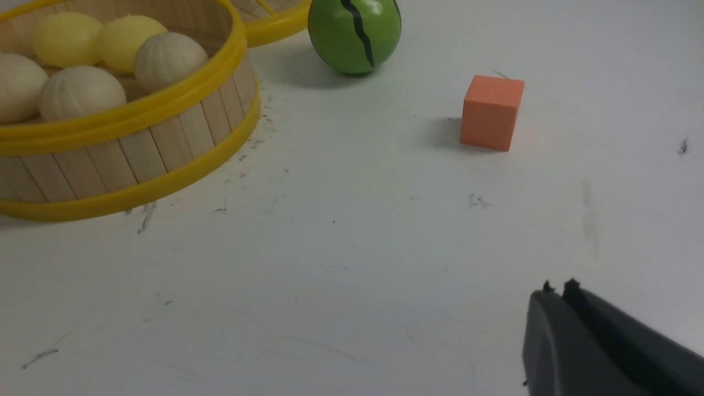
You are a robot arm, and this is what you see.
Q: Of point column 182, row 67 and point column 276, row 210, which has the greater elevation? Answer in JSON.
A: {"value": "point column 182, row 67"}
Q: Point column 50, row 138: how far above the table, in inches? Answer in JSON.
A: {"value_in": 2.3}
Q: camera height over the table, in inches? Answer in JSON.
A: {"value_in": 8.4}
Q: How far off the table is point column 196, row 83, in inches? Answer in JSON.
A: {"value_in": 2.4}
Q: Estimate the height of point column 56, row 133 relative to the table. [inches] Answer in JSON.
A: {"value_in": 2.4}
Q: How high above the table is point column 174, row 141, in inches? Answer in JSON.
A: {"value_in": 1.3}
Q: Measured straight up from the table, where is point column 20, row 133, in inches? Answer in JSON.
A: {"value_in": 2.5}
